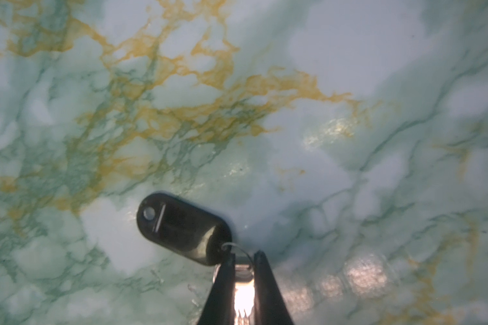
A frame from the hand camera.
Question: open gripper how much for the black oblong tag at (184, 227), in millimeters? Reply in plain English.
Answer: The breadth of the black oblong tag at (184, 227) is about 24 mm.

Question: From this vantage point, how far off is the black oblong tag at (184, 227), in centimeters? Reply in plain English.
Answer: The camera is separated from the black oblong tag at (184, 227) by 10.2 cm.

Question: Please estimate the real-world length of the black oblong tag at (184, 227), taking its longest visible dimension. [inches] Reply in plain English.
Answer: The longest measurement of the black oblong tag at (184, 227) is around 1.8 in.

